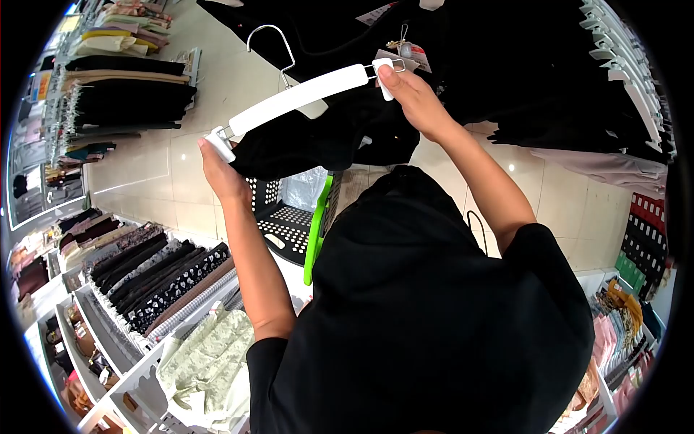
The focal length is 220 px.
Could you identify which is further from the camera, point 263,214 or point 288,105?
point 263,214

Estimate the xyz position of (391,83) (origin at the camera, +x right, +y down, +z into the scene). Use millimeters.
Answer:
(58, -157, 235)

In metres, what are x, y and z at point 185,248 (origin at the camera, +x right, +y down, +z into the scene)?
(-1.235, 0.275, 1.399)

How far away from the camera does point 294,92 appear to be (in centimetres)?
25.6

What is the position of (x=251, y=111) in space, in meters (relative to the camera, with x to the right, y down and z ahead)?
(-0.127, -0.139, 0.265)

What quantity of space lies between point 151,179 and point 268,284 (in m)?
2.449

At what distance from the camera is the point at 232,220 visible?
30.1 centimetres

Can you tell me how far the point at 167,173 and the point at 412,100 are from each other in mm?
2273

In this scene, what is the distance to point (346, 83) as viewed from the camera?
0.827ft

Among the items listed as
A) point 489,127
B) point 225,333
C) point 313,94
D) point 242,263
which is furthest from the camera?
point 489,127

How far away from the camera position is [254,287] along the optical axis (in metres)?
0.317

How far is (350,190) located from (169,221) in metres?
1.932

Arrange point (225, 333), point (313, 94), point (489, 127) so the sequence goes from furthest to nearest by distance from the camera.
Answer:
point (489, 127), point (225, 333), point (313, 94)

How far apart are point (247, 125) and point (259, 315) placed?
297 millimetres

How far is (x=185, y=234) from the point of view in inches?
66.27

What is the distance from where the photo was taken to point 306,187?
4.165ft

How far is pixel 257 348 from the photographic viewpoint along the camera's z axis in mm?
284

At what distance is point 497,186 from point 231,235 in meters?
0.399

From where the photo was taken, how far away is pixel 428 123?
24.8 centimetres

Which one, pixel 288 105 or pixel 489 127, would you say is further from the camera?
pixel 489 127

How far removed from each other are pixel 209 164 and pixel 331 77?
0.665 feet

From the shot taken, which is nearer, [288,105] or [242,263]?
[288,105]

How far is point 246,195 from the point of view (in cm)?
31.7
